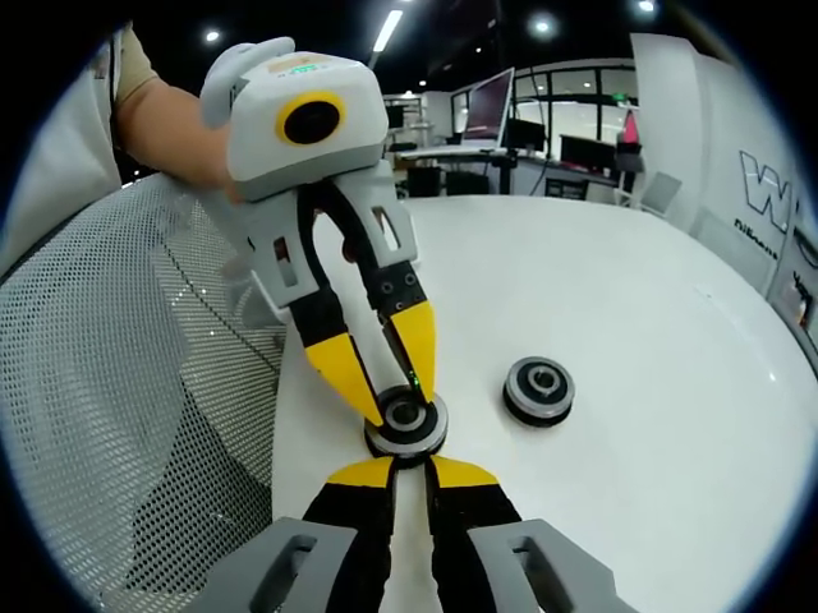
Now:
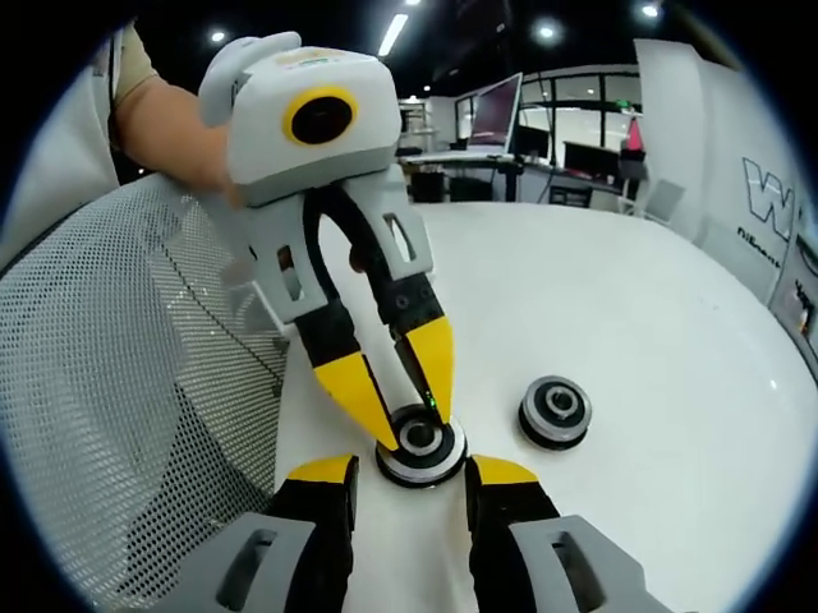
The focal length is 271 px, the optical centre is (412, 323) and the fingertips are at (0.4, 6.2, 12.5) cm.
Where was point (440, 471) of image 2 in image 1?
[423, 447]
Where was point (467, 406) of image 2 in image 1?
[452, 385]
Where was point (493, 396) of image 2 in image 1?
[478, 376]
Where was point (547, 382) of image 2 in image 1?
[530, 362]
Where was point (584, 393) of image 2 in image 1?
[567, 373]
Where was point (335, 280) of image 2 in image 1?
[326, 267]
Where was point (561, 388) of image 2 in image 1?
[544, 368]
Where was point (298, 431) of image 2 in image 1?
[294, 419]
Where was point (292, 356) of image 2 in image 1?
[287, 346]
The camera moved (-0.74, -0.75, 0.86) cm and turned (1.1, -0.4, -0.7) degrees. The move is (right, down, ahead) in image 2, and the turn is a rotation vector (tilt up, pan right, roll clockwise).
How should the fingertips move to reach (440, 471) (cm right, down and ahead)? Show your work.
In image 1: (423, 447)
Lens distortion: too large to triangulate
Depth ≈ 10.6 cm
Right of the camera ≈ 1.2 cm
Down from the camera ≈ 6.5 cm
Offset = (right, down, depth) − fingertips = (1.2, 6.5, 10.6) − (0.4, 6.2, 12.5) = (0.8, 0.3, -1.9) cm
Is that point where the fingertips would close? yes
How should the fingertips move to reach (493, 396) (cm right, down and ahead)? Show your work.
In image 1: (478, 376)
Lens distortion: too large to triangulate
Depth ≈ 15.8 cm
Right of the camera ≈ 5.0 cm
Down from the camera ≈ 4.5 cm
Offset = (right, down, depth) − fingertips = (5.0, 4.5, 15.8) − (0.4, 6.2, 12.5) = (4.6, -1.7, 3.3) cm
Is that point where the fingertips would close? no
